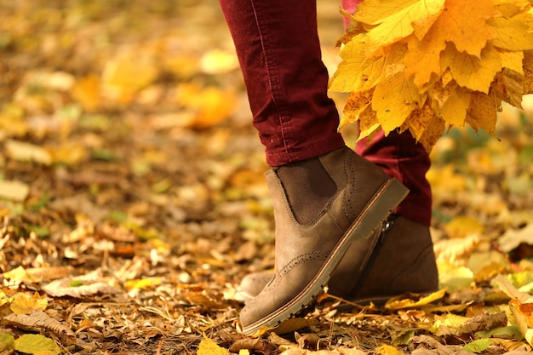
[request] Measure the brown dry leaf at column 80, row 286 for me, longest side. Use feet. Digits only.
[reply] 0.3
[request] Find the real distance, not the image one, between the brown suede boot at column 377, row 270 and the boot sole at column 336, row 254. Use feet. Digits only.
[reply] 0.4
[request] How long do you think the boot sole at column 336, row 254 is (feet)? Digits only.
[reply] 0.9
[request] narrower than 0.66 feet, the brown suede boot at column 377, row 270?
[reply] yes
